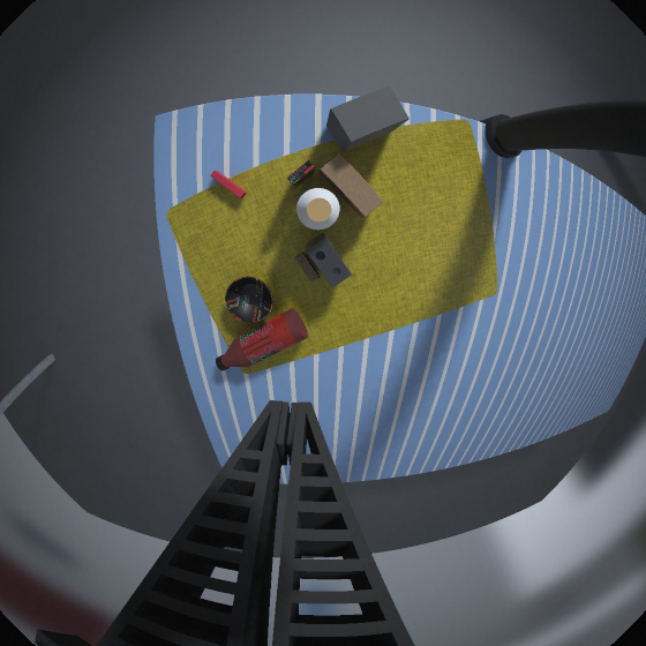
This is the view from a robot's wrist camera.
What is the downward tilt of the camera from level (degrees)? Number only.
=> 64
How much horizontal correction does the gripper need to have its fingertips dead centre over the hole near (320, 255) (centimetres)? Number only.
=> 2.7
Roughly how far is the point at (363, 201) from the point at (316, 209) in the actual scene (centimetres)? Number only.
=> 9.7
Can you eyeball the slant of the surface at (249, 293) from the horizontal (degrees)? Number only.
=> 0
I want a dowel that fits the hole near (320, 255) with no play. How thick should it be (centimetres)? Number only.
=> 1.5
